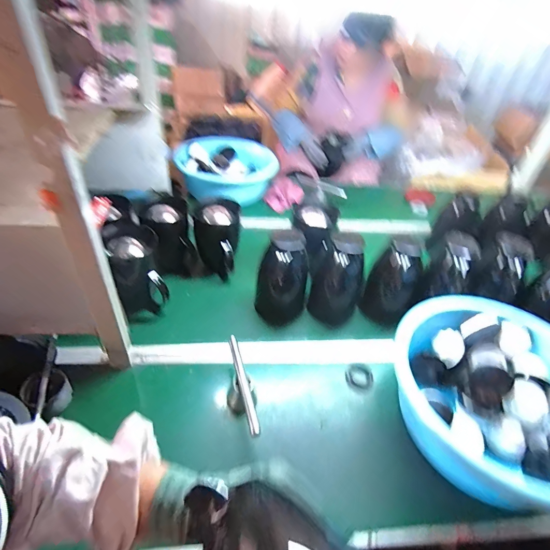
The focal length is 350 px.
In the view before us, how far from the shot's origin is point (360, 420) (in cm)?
67.8

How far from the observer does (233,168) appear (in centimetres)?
114.6

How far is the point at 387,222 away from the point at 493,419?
676 mm

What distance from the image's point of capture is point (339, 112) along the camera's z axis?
1.453m

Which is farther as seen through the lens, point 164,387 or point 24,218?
point 164,387

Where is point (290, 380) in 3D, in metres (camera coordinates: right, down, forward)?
(0.033, 0.220, 0.723)

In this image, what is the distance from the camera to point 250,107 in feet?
7.955

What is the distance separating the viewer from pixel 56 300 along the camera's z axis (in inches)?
24.34

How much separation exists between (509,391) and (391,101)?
1.160 meters

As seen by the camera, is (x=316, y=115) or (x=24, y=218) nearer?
(x=24, y=218)

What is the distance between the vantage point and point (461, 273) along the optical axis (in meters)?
0.768

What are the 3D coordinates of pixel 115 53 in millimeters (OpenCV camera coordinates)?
(-656, -912, 1434)

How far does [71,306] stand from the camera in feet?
2.049

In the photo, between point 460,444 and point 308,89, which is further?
point 308,89

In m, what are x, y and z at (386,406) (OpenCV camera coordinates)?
(0.221, 0.261, 0.688)

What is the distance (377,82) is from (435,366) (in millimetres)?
1119

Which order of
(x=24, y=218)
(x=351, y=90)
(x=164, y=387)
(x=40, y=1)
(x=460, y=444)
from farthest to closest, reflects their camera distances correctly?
(x=351, y=90)
(x=40, y=1)
(x=164, y=387)
(x=460, y=444)
(x=24, y=218)

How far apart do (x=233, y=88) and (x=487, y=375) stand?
2538 mm

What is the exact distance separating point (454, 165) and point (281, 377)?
1149 mm

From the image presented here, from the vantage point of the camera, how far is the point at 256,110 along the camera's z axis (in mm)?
2444

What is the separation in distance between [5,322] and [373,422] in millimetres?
714

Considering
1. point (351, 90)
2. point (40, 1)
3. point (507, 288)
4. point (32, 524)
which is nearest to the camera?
point (32, 524)

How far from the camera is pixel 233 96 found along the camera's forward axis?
8.441 feet
